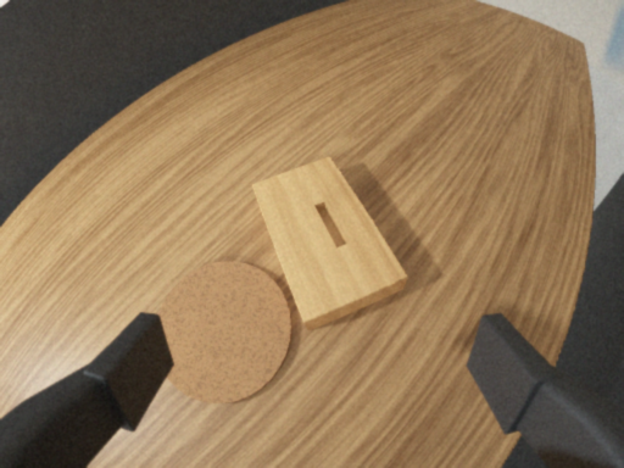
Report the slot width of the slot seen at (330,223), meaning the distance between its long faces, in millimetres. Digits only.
7
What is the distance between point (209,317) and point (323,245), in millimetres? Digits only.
86
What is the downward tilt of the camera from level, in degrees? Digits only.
56
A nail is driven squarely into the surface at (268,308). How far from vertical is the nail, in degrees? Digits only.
0
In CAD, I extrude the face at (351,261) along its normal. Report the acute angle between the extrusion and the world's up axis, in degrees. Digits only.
0
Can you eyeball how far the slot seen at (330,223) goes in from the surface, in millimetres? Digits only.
8
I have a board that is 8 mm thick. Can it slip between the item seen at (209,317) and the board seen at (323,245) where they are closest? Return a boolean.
False
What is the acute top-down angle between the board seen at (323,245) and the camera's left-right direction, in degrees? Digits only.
69
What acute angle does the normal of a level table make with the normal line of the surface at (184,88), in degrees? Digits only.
0
